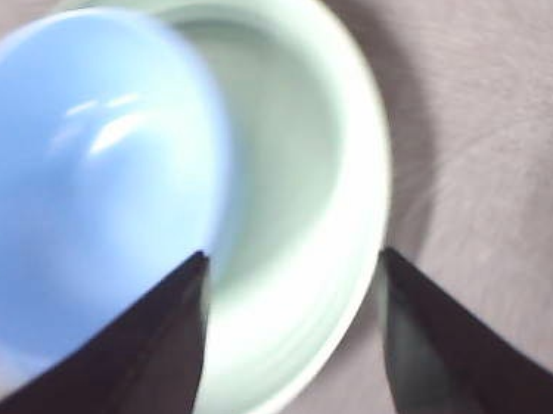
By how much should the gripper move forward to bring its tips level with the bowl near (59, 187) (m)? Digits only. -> 0.158
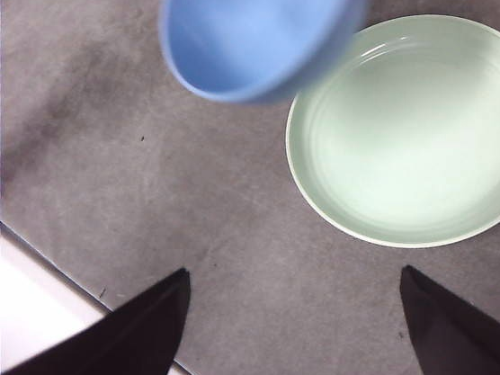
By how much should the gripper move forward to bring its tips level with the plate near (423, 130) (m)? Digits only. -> 0.222
